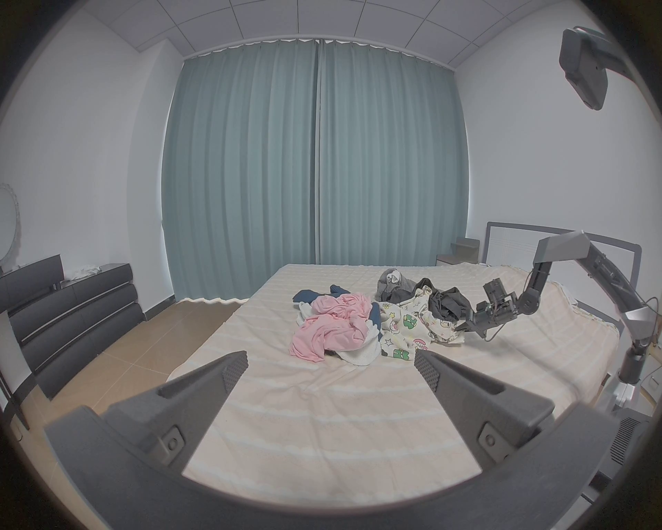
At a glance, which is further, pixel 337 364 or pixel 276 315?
pixel 276 315

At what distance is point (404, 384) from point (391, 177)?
1.673 m

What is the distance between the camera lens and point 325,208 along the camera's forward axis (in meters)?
1.550

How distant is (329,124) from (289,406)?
74.49 inches

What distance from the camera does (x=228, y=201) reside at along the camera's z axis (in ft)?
4.726

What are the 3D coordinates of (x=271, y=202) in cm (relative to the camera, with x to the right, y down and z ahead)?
(-52.0, -54.9, 148.8)

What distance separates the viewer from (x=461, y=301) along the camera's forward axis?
1.966 feet

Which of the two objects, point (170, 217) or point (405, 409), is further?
point (170, 217)

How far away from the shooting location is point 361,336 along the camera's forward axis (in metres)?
0.422

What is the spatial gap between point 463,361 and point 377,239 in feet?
4.516

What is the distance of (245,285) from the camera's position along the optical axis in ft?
5.433

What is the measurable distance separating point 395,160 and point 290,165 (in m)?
0.987

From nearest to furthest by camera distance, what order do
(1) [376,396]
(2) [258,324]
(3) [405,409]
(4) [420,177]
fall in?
1. (3) [405,409]
2. (1) [376,396]
3. (2) [258,324]
4. (4) [420,177]

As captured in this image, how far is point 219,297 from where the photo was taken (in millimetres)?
1664

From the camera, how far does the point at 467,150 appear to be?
4.985ft

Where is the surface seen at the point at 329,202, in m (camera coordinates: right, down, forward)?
(-0.009, -0.558, 1.538)

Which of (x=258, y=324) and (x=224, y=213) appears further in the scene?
(x=224, y=213)

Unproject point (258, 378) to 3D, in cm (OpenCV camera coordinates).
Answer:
(-17.5, 27.6, 37.4)

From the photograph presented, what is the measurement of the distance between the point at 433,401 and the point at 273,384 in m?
0.363

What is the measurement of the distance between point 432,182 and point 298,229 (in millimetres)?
1437

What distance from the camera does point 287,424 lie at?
26.2 cm

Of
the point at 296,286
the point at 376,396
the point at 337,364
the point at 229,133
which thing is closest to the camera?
the point at 376,396

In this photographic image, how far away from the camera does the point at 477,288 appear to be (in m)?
0.922
